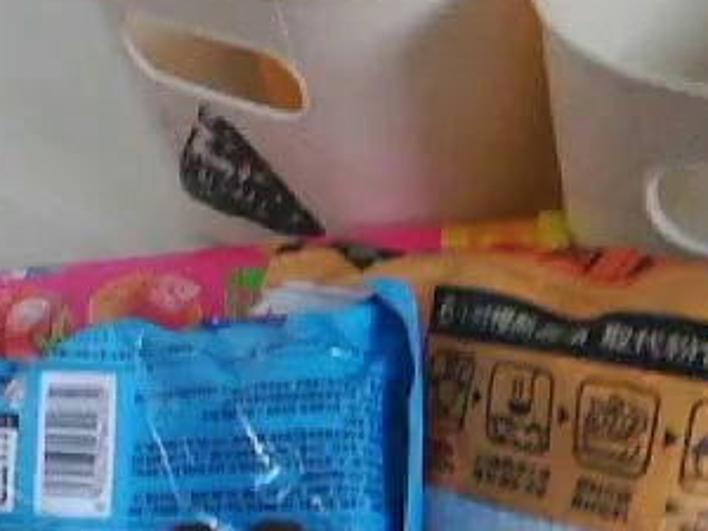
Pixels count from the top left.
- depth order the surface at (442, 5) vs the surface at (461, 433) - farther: the surface at (442, 5)
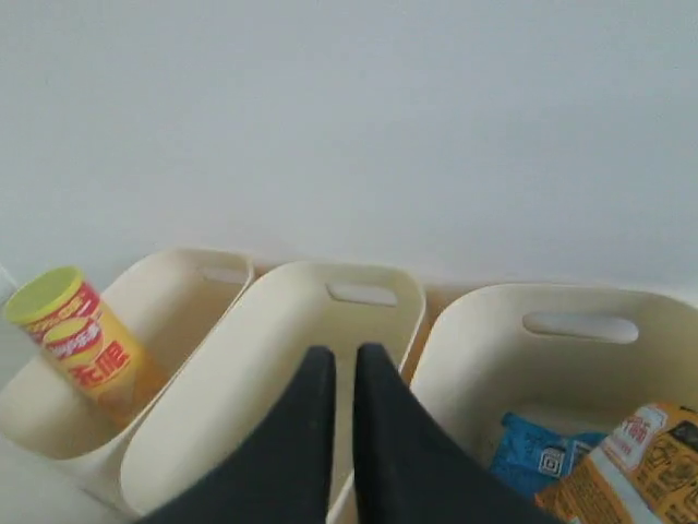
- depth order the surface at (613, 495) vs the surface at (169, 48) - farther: the surface at (169, 48)
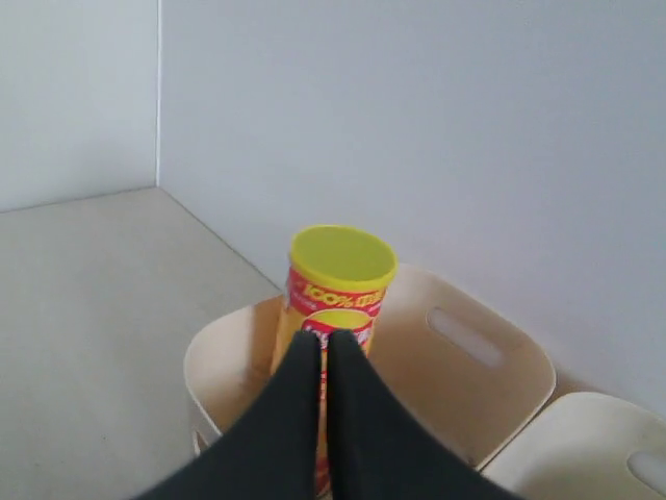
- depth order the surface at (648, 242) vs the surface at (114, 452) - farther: the surface at (114, 452)
